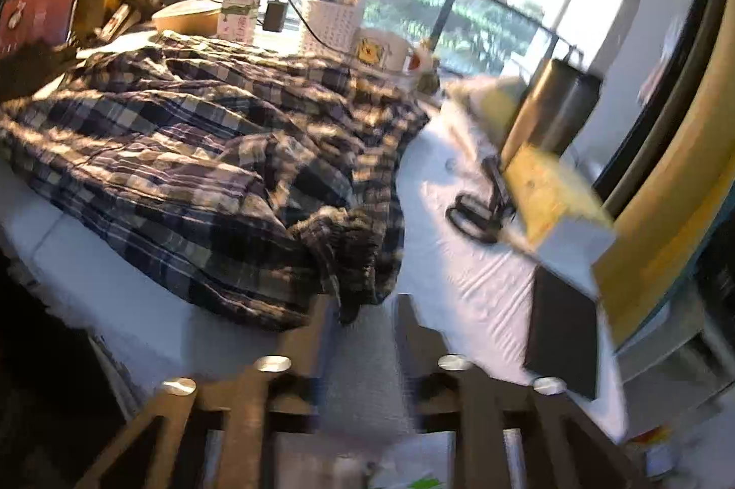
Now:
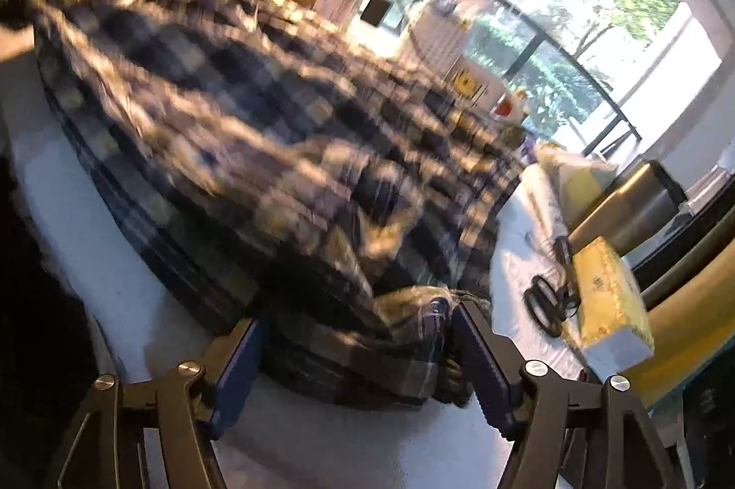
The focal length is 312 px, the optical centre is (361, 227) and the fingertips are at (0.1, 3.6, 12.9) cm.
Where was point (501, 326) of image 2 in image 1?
[420, 243]
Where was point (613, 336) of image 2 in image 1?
[559, 229]
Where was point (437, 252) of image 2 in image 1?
[327, 190]
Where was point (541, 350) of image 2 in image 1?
[476, 258]
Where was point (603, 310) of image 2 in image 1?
[541, 207]
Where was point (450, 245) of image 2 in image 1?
[344, 183]
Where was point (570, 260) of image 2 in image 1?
[499, 173]
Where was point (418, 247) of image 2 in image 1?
[309, 191]
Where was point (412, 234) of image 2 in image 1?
[296, 181]
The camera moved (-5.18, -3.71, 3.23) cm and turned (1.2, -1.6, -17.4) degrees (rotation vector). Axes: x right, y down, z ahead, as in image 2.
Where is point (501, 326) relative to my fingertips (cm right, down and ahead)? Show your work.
Match in image 1: (420, 243)
Lens distortion: too large to triangulate
Depth by eye: about 18.6 cm
Right of the camera: about 9.3 cm
Down from the camera: about 6.7 cm
From the fingertips = (right, down, depth) - fingertips = (9.3, 6.7, 18.6) - (0.1, 3.6, 12.9) = (9.2, 3.1, 5.7) cm
Between the fingers? no
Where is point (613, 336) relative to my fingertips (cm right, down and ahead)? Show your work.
Match in image 1: (559, 229)
Lens distortion: too large to triangulate
Depth by eye: about 19.0 cm
Right of the camera: about 21.8 cm
Down from the camera: about 9.5 cm
From the fingertips = (right, down, depth) - fingertips = (21.8, 9.5, 19.0) - (0.1, 3.6, 12.9) = (21.7, 5.9, 6.1) cm
Between the fingers? no
